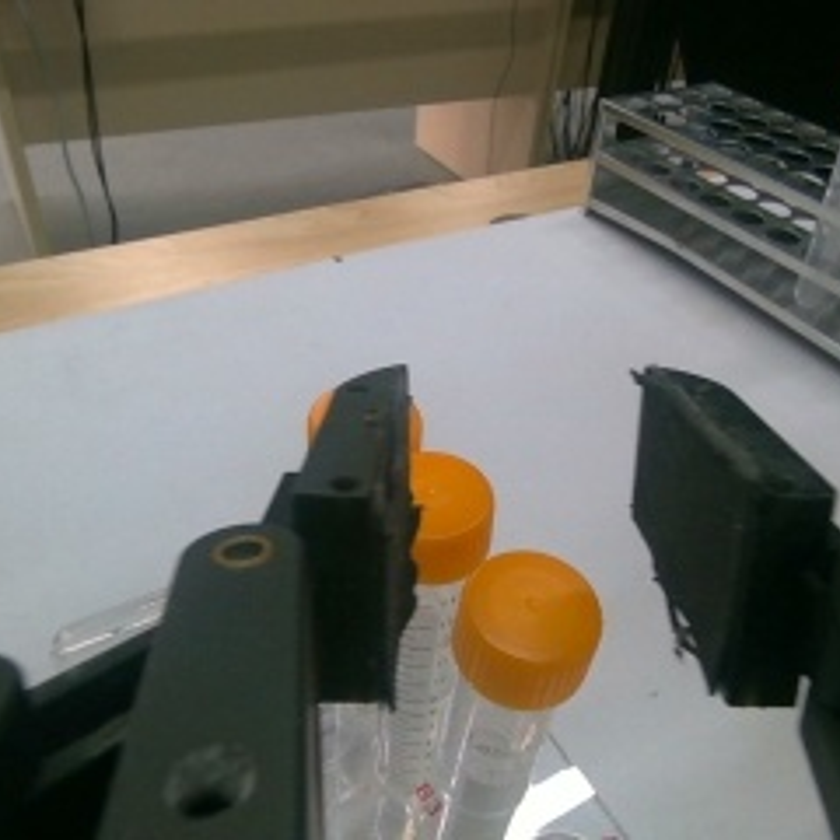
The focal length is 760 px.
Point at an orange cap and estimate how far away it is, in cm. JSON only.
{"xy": [526, 628], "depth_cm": 10.7}
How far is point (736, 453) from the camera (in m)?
0.081
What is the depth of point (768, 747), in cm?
22.5
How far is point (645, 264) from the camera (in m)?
0.450
